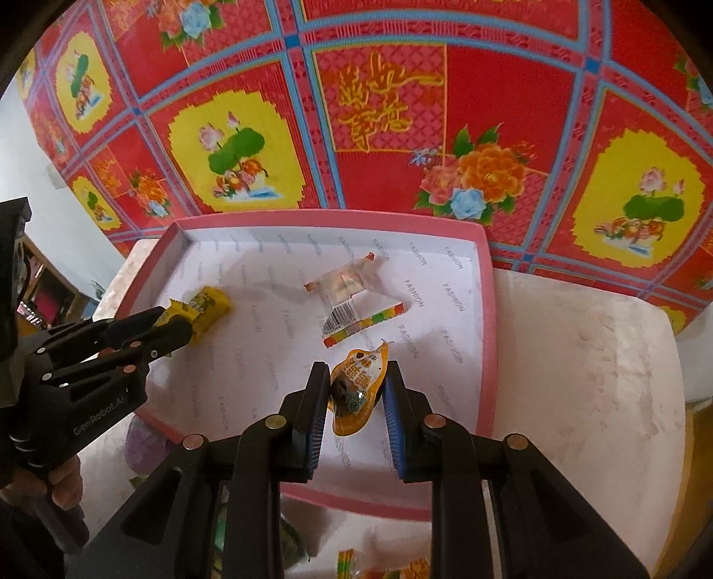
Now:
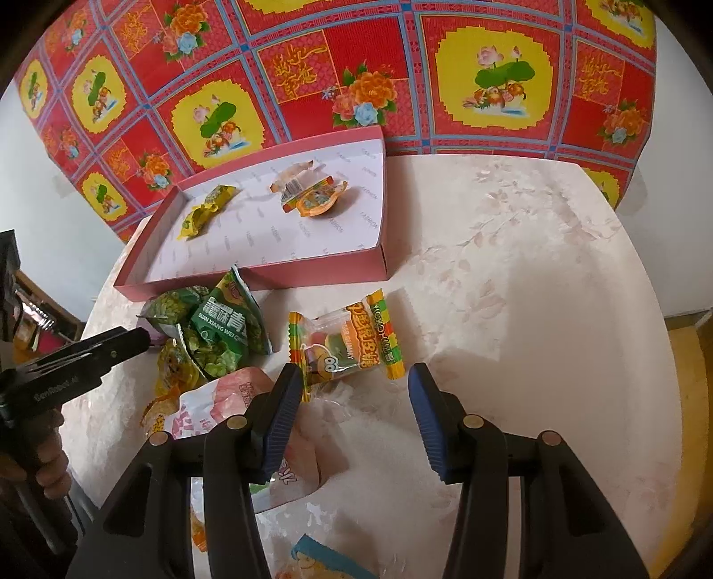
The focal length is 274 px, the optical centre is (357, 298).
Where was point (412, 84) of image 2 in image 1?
[549, 184]
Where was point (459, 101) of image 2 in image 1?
[592, 224]
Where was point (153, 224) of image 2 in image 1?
[142, 280]
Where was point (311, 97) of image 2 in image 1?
[392, 156]
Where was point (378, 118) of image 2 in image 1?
[483, 214]
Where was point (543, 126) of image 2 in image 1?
[656, 269]
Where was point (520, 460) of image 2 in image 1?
on the gripper
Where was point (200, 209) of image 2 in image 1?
[202, 289]
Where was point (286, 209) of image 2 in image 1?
[329, 343]
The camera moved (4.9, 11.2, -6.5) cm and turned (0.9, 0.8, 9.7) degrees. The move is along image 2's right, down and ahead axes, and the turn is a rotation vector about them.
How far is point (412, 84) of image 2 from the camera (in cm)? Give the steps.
Same point in image 1: (549, 184)
Lens distortion: too large to triangulate
Depth by eye ≈ 18.9 cm
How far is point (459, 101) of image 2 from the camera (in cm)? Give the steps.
Same point in image 1: (592, 224)
Lens distortion: too large to triangulate
Depth by eye ≈ 19.5 cm
